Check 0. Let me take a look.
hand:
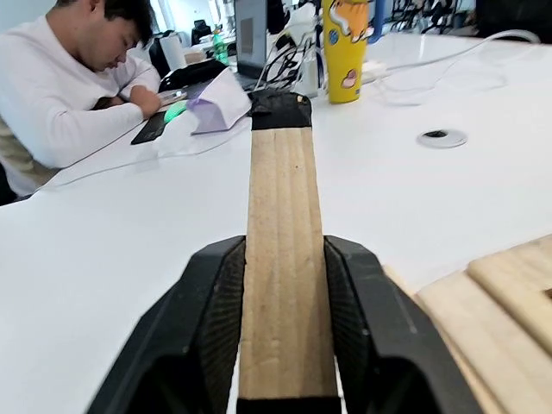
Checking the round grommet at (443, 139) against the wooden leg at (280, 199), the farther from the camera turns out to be the round grommet.
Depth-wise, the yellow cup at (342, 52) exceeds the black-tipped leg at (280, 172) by 15.1 inches.
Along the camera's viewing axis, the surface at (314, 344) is 3.0 inches out.
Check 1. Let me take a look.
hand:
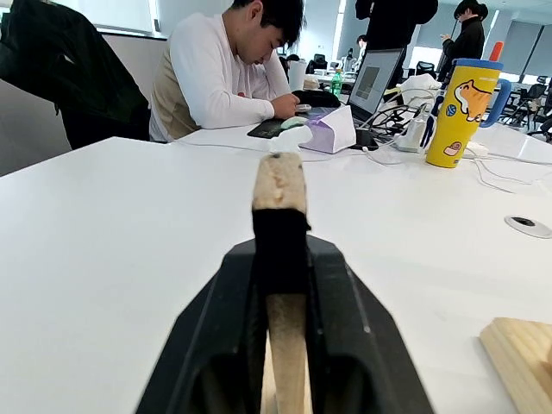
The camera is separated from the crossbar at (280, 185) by 2.7 inches.
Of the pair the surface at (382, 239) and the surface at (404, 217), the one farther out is the surface at (404, 217).
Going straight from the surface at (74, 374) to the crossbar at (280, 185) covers 6.9 inches.
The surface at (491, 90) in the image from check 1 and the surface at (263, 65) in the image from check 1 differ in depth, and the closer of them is the surface at (491, 90) in the image from check 1.
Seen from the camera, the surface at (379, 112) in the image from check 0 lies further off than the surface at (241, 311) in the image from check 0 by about 15.4 inches.
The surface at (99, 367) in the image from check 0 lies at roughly 7.1 inches from the camera.
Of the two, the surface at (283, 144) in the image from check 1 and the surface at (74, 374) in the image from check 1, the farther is the surface at (283, 144) in the image from check 1.
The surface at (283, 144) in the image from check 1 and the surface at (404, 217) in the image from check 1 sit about 12.4 inches from each other.
